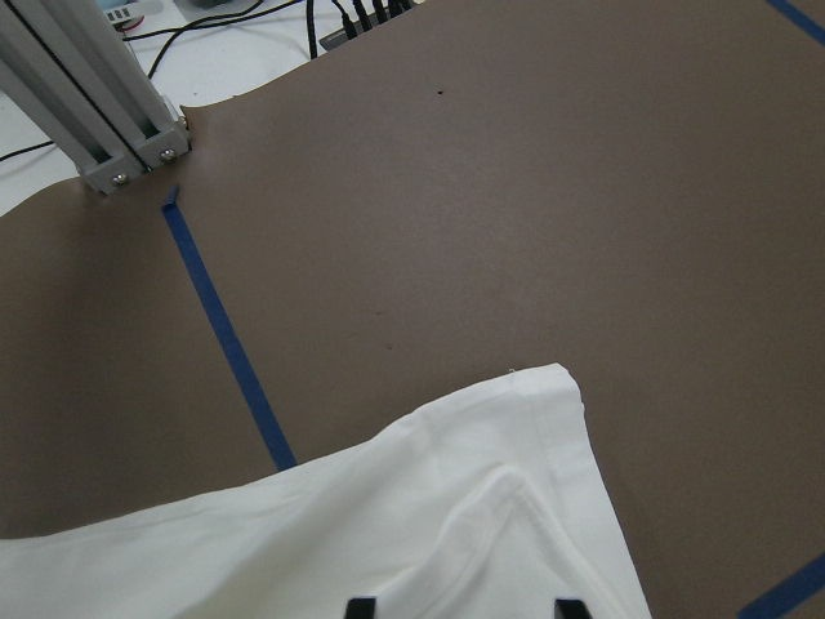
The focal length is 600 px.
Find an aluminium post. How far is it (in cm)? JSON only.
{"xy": [89, 117], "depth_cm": 33.2}
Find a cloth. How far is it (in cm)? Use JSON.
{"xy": [426, 515], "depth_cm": 27.5}
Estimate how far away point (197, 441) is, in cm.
30.7
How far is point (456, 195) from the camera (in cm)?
35.0
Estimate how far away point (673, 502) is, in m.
0.266
